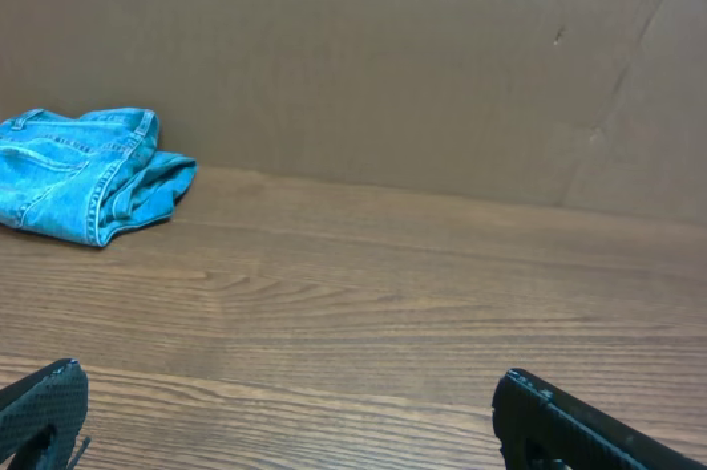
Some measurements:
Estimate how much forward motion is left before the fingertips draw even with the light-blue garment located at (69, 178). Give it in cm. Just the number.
34.9
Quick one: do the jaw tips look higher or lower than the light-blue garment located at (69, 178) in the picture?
Lower
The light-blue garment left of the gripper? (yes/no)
Yes
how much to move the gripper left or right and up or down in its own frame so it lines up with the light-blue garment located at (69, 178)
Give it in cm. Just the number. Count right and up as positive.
(-23.1, -7.2)
